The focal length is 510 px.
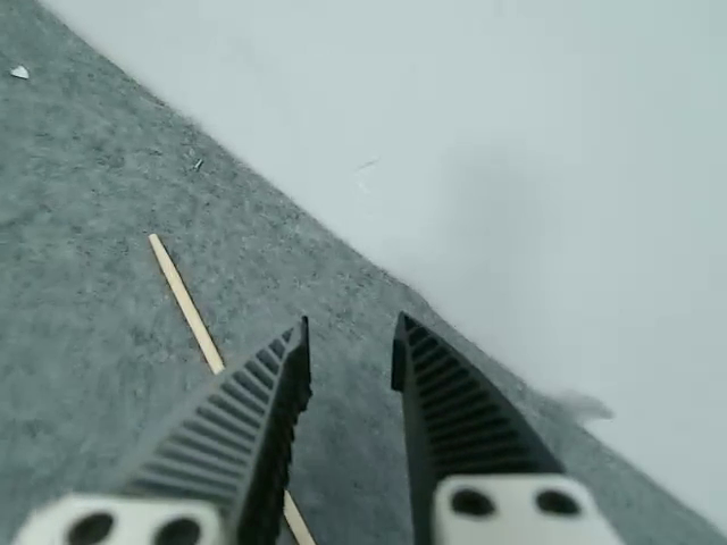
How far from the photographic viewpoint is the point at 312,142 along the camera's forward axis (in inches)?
12.83

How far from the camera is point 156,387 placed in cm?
22.6

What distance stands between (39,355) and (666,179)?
28.4 centimetres

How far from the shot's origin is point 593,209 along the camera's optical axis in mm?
262

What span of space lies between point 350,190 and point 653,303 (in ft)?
0.61

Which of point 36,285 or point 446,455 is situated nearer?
point 446,455

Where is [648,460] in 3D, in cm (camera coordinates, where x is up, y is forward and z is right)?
(-12.0, 33.4, 18.6)

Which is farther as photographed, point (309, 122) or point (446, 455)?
point (309, 122)

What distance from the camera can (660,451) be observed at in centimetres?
32.6

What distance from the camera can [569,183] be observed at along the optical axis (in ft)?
0.85

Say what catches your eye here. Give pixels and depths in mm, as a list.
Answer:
- pale wall (511, 136): 261 mm

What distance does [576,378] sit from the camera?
1.068 ft

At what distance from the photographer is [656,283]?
268 millimetres

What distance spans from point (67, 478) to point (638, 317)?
0.931 ft

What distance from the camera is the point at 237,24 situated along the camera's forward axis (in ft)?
1.00

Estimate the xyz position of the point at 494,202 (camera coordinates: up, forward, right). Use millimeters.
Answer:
(41, 288, 75)

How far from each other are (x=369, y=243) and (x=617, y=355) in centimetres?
16.7

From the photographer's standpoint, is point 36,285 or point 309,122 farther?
point 309,122
